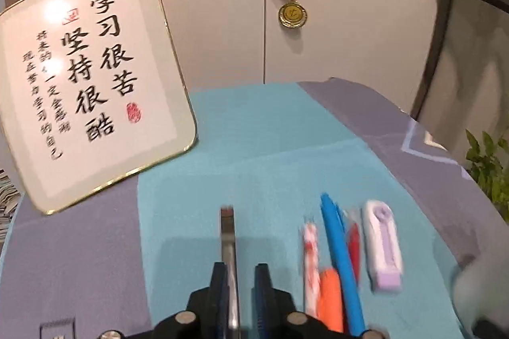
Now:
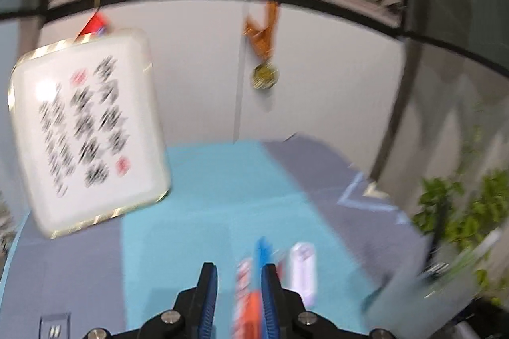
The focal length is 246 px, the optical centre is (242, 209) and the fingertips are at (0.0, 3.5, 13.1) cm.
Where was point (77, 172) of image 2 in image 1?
[75, 127]
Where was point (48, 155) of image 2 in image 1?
[36, 111]
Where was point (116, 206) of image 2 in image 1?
[130, 163]
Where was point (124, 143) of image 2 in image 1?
[131, 87]
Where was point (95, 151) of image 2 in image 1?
[96, 99]
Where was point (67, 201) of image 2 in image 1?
[65, 164]
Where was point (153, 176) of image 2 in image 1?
[174, 122]
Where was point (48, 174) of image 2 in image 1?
[38, 133]
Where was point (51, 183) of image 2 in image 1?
[43, 144]
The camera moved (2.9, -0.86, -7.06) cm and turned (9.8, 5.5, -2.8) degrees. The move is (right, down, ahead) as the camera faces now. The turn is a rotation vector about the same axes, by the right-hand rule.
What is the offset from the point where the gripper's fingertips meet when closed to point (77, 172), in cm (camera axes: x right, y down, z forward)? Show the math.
Same point in image 1: (75, 127)
Lens distortion: noticeable, but triangulation still works here
Corrected for the turn = (75, 127) rotated by (-9.8, -5.5, 2.8) degrees = (50, 159)
Shift in x = 50 - 77 = -27 px
Pixels from centre = 50 - 242 = -192 px
Depth = (focal length * move right - pixels from centre * move ahead) / shift = (246 * 2.9 - (-192) * (-7.06)) / (-27) = (713.4 - 1355.52) / (-27) = -642.12 / (-27) = 23.8 cm
Right of the camera: about -19.2 cm
Down from the camera: about -4.3 cm
From the fingertips = (right, down, depth) - fingertips = (-19.2, -4.3, 23.8) - (0.0, 3.5, 13.1) = (-19.2, -7.8, 10.7) cm
Would closing now pinch that exact spot? no
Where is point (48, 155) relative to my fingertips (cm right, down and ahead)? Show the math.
Same point in image 1: (36, 111)
Lens distortion: too large to triangulate
Estimated depth: about 22.2 cm
Right of the camera: about -23.4 cm
Down from the camera: about -6.5 cm
From the fingertips = (right, down, depth) - fingertips = (-23.4, -6.5, 22.2) - (0.0, 3.5, 13.1) = (-23.4, -10.0, 9.1) cm
Would closing now pinch that exact spot? no
